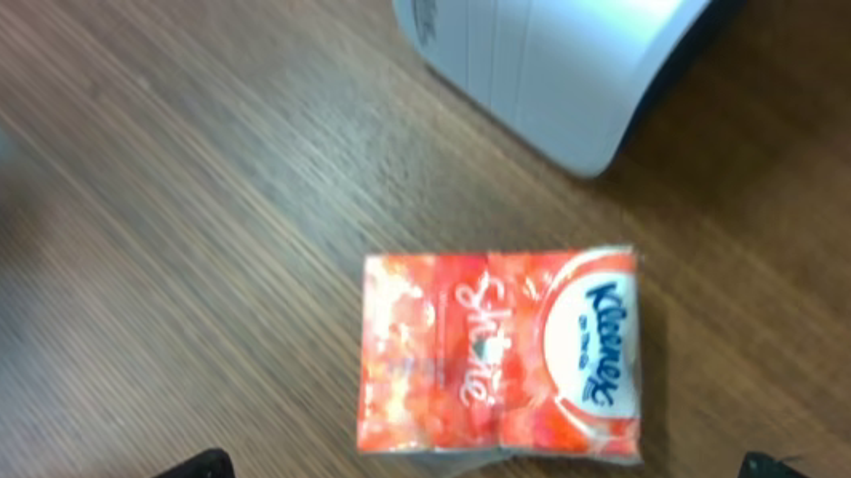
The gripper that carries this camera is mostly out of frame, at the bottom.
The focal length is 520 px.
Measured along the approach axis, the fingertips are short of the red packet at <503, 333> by 4.2 centimetres.
